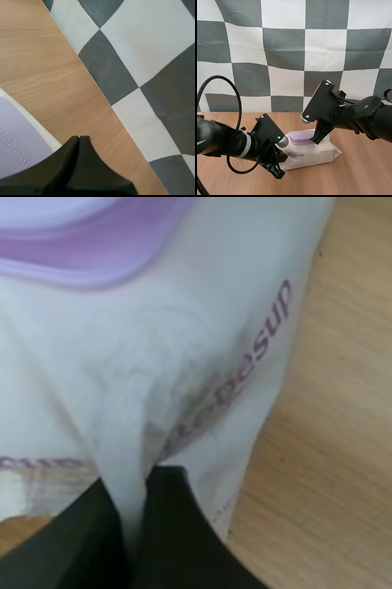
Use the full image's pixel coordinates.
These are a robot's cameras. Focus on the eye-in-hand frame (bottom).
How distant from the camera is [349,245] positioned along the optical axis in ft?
0.747

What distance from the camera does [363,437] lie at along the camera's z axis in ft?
0.641

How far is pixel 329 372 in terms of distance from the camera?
205 millimetres

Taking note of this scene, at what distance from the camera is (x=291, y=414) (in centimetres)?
19.9

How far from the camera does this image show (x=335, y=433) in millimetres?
196

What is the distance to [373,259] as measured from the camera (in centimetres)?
22.4

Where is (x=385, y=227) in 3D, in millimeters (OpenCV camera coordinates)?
(80, -70, 231)

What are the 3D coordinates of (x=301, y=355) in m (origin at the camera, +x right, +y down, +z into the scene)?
(0.039, -0.014, 0.208)

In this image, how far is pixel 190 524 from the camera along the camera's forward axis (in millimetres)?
93

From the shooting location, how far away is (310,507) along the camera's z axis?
7.35 inches

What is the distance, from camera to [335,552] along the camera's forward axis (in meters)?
0.181
